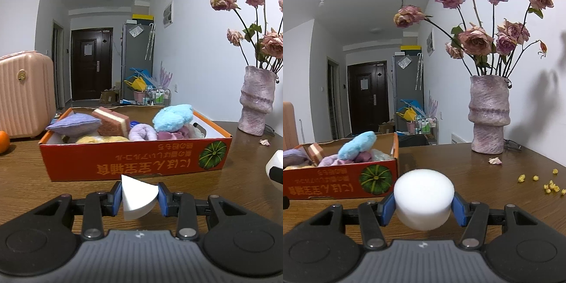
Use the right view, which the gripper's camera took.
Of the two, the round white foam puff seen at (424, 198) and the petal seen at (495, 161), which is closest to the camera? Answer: The round white foam puff.
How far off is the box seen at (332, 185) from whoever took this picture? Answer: 25.3 cm.
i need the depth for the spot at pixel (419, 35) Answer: 292.6 cm.
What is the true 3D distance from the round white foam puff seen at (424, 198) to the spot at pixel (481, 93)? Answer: 40.5 cm.
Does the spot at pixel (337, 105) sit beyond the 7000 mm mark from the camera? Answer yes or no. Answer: No.
